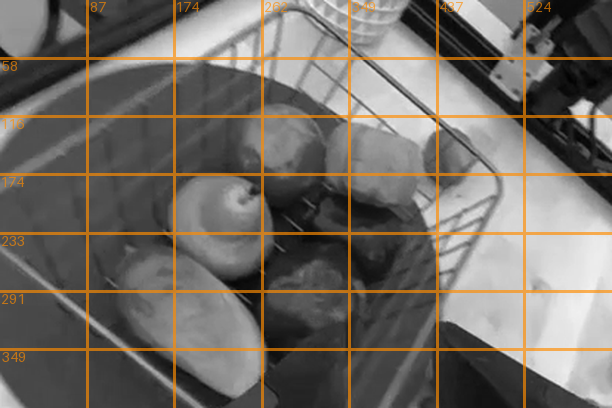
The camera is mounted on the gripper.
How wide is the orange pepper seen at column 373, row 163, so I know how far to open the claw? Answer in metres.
0.076
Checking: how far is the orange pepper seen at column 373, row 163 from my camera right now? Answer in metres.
0.344
